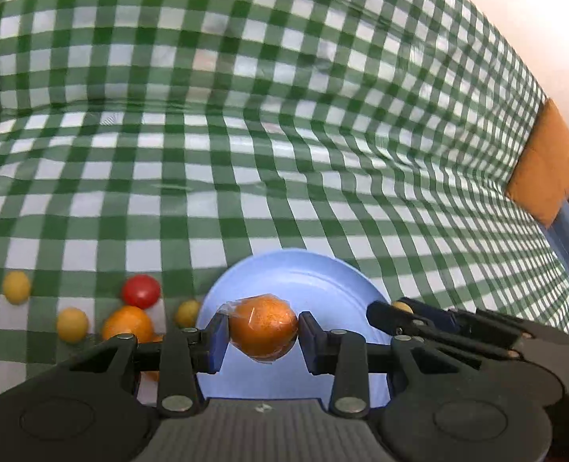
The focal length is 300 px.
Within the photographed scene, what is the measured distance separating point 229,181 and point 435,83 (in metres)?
0.493

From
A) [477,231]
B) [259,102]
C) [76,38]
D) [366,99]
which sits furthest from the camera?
[477,231]

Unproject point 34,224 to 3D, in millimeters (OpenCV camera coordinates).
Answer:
(-243, -11, 209)

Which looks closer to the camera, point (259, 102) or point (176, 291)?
point (176, 291)

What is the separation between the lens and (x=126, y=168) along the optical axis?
30.2cm

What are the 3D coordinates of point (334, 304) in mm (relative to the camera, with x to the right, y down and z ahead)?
(50, 73, 283)

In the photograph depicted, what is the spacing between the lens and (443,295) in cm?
36.9

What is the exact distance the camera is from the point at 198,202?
0.306m

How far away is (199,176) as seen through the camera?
1.101 ft

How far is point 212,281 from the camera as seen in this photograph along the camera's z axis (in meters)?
0.260

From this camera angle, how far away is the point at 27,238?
0.198 meters

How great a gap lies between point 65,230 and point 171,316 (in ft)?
0.445

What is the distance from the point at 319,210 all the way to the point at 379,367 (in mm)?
294

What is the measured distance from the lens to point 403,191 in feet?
1.619

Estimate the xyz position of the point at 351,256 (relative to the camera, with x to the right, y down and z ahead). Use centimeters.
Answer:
(8.0, 3.0, 34.1)

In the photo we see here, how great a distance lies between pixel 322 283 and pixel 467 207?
510 millimetres

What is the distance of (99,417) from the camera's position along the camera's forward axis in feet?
0.143

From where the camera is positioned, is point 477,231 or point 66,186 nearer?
point 66,186

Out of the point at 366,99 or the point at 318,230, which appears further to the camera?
the point at 366,99

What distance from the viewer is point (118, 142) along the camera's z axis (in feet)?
1.053

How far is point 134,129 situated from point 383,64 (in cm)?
43.4

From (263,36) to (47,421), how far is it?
0.472 meters

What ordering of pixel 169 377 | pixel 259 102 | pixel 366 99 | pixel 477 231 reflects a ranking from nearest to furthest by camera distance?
pixel 169 377
pixel 259 102
pixel 366 99
pixel 477 231
